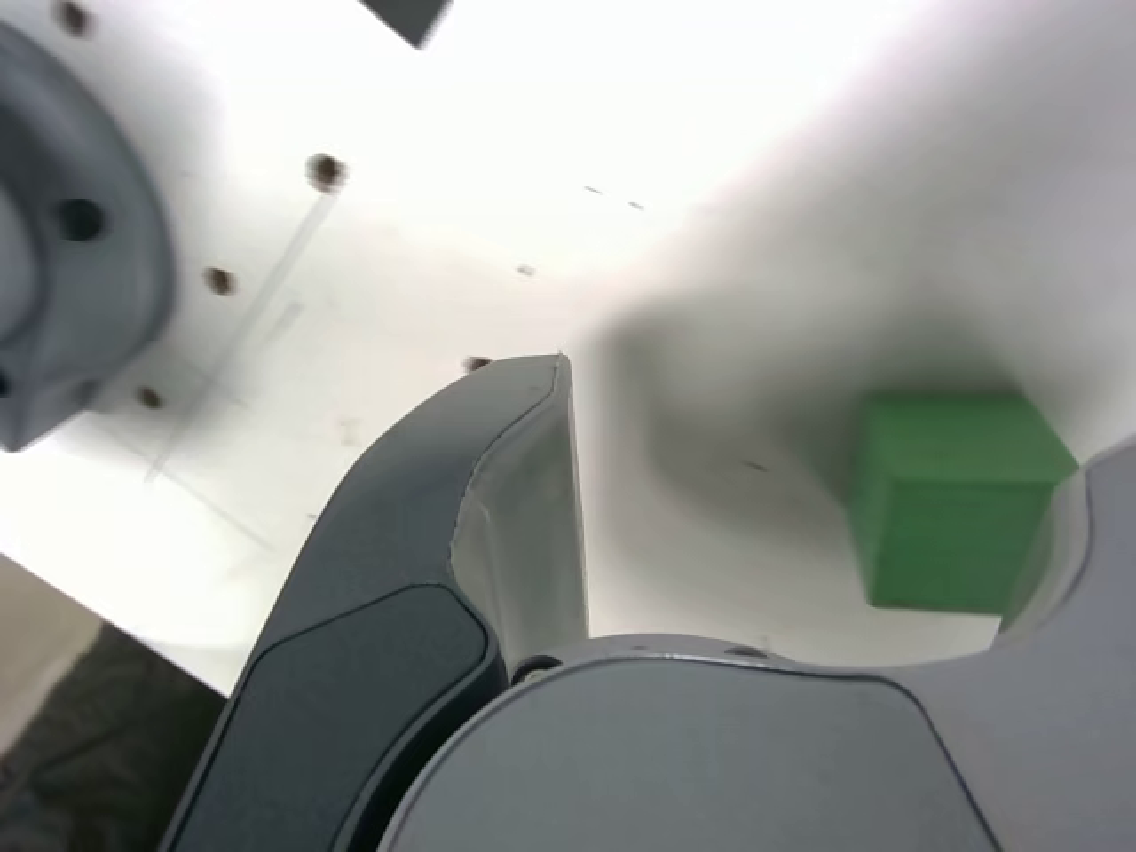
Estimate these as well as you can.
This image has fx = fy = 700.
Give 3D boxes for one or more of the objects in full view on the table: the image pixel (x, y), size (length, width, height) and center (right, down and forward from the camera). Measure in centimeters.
1. green cube: [950, 499]; [4.1, 3.7, 4.0]; [9.4, 1.7, 17.3] cm

